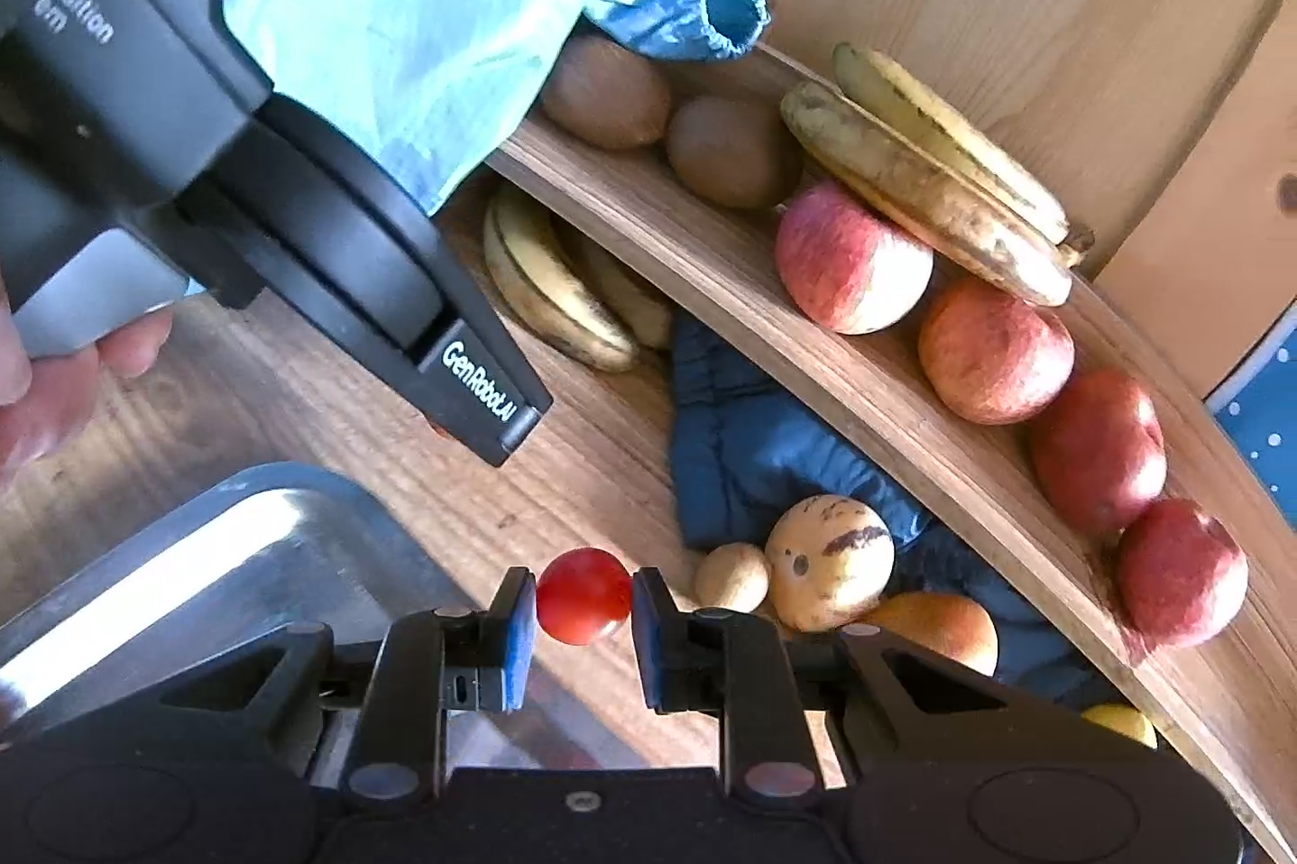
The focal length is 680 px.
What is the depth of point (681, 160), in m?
0.284
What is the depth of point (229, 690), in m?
0.072
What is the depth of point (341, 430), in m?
0.243
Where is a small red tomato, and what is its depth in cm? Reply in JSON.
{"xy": [584, 595], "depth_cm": 13.3}
